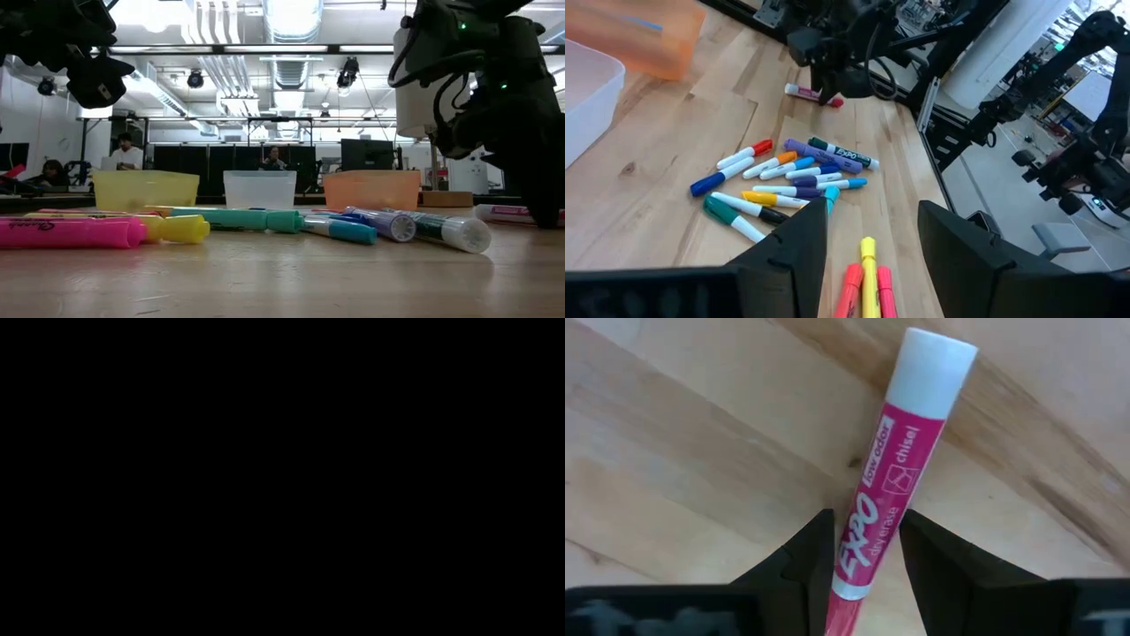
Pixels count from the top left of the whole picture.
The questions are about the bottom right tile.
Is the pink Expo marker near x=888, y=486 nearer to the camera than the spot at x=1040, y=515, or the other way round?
The pink Expo marker near x=888, y=486.
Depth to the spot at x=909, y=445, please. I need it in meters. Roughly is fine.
0.08 m.
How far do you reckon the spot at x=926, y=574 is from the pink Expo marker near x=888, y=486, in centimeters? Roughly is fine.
3 cm.
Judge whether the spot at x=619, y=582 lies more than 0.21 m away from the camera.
No.
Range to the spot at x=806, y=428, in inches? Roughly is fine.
4 in.
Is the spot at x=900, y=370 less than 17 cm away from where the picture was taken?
Yes.
